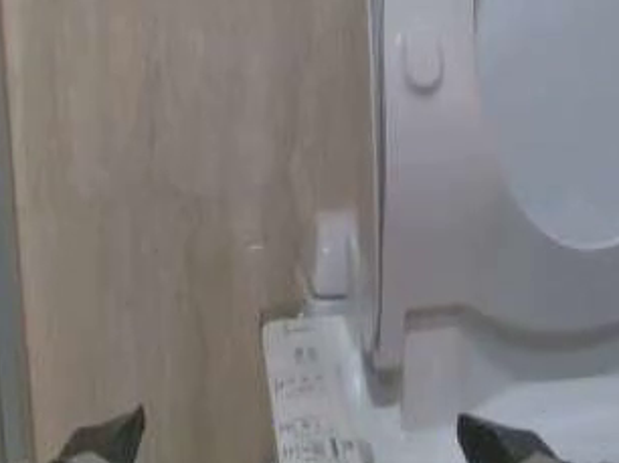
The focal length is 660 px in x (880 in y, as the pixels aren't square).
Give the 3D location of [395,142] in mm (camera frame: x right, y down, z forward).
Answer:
(70, -56, 554)

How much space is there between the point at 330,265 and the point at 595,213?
0.904ft

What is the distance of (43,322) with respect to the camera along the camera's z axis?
34.22 inches

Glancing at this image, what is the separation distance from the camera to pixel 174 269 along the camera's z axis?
88.4 centimetres

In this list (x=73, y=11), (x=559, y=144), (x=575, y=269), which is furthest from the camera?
(x=73, y=11)

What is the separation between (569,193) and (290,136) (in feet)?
1.244

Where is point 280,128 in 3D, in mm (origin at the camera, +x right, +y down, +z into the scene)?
(-43, -105, 894)

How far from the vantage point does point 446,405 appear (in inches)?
23.69

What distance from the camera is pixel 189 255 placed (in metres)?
0.886

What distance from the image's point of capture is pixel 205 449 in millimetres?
907

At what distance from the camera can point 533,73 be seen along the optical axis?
0.643 metres

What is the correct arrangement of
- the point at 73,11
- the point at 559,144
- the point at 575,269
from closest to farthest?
the point at 575,269, the point at 559,144, the point at 73,11

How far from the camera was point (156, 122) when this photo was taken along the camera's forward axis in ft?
2.849

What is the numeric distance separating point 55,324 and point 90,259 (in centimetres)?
8.1

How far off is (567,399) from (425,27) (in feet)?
0.956

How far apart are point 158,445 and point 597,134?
61.6 centimetres

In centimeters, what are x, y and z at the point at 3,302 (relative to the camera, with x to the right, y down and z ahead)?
(-40.8, 7.0, 84.9)

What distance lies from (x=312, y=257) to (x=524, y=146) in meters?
0.251

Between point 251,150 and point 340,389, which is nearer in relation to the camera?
point 340,389

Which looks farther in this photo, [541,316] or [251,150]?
[251,150]

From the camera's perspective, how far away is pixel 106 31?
2.791ft

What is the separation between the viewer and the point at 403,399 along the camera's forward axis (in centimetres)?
59.5

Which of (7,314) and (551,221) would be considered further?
(7,314)
